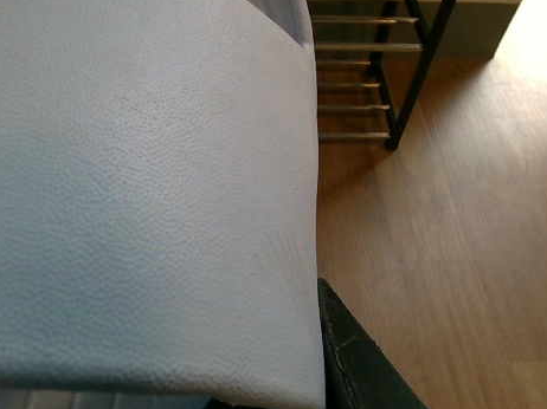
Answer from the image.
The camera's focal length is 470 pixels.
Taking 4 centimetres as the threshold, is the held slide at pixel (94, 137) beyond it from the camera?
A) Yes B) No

A

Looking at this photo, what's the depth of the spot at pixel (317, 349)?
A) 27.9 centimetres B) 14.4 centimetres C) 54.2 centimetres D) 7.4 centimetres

D

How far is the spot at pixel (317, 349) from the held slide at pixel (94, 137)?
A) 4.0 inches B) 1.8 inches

B

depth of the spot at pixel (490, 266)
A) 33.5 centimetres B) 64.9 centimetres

B

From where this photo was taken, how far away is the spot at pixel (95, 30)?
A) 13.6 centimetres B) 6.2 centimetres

B

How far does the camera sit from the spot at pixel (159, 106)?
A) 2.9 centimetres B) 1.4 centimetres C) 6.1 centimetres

C

